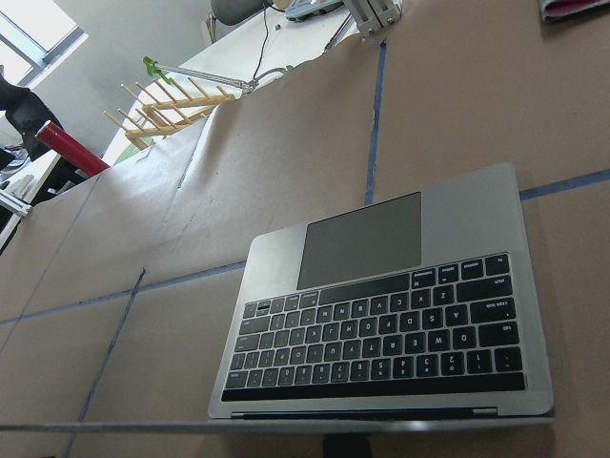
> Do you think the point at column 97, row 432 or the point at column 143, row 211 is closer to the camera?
The point at column 97, row 432
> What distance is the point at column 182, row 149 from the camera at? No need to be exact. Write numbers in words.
Eighty-nine centimetres
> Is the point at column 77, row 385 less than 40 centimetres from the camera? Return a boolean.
False
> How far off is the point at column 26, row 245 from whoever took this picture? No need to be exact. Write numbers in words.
One hundred seventeen centimetres
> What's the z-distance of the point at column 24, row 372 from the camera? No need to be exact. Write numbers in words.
Seventy-four centimetres
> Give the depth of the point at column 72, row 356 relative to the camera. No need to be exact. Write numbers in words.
Sixty-seven centimetres
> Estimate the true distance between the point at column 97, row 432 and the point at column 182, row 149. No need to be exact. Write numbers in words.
Fifty-four centimetres
